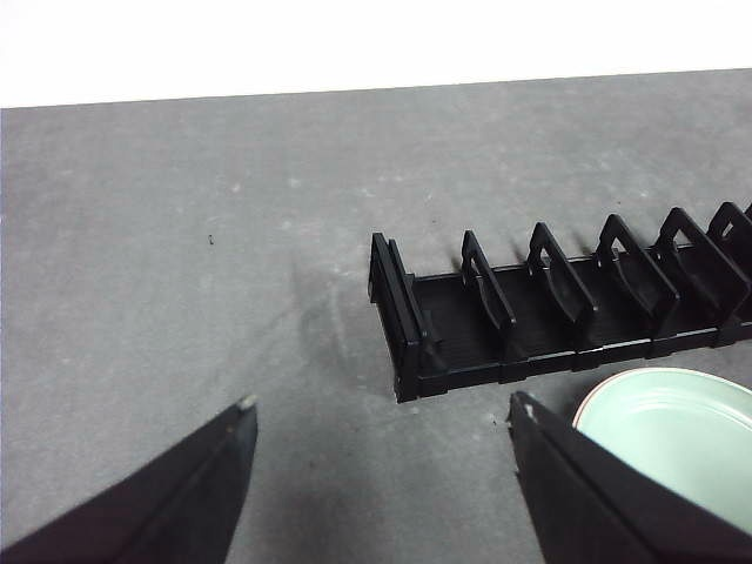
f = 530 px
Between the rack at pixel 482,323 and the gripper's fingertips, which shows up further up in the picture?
The rack at pixel 482,323 is further up in the picture.
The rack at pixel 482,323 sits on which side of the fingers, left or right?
The answer is right.
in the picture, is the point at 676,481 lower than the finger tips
Yes.
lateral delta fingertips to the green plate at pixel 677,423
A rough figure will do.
Around 231 millimeters to the right.
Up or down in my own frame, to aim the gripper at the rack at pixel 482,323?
The gripper should go down.
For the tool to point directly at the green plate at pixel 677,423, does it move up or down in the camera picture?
The answer is down.
